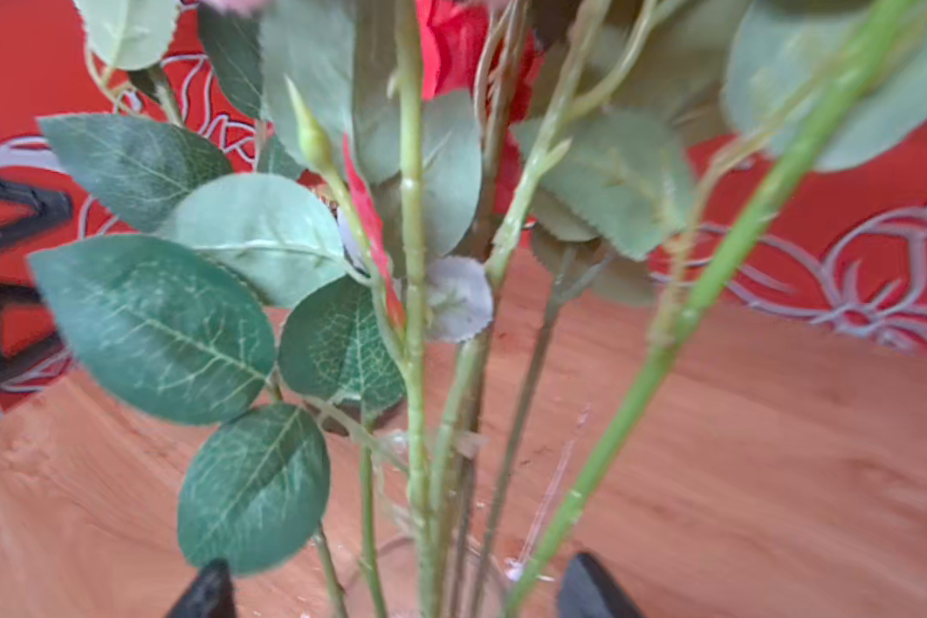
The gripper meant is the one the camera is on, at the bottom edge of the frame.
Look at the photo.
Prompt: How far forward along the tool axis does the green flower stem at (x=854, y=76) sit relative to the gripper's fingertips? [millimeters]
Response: About 33 millimeters.

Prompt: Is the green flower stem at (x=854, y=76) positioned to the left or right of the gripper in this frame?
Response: The answer is right.

